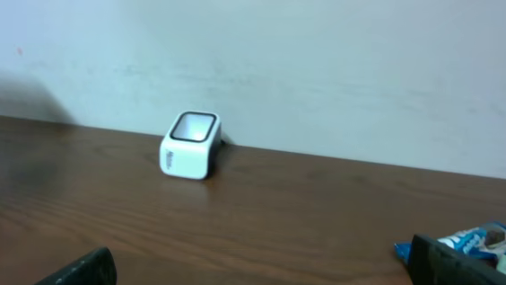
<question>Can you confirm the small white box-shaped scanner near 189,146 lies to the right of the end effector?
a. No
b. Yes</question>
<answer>a</answer>
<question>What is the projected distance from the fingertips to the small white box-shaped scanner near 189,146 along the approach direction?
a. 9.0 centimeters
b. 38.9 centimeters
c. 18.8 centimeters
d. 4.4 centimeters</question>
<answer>b</answer>
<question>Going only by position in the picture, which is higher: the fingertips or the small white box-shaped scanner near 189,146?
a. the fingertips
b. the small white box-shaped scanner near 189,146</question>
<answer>b</answer>
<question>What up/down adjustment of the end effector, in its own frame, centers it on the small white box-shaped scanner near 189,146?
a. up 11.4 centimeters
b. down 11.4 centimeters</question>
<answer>b</answer>
